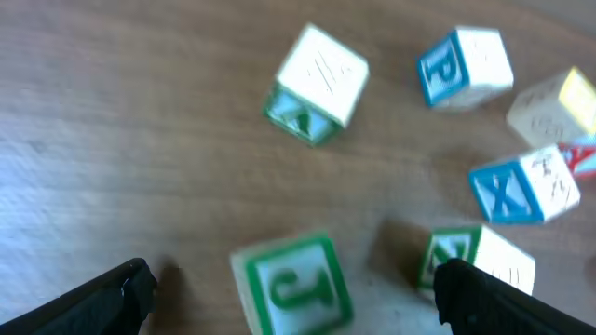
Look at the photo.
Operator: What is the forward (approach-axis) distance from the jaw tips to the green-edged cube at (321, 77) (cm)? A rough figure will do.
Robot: about 5 cm
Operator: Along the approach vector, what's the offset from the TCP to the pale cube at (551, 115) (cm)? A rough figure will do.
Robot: about 9 cm
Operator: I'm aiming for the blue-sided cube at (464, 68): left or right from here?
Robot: right
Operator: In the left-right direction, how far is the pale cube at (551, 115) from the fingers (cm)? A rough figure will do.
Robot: 14 cm to the right
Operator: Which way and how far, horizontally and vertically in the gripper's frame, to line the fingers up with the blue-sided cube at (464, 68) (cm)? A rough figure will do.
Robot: 8 cm to the right / 5 cm up
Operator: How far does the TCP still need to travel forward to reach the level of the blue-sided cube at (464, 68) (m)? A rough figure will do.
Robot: about 0.08 m
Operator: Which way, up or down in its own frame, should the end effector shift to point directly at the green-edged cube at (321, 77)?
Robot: up
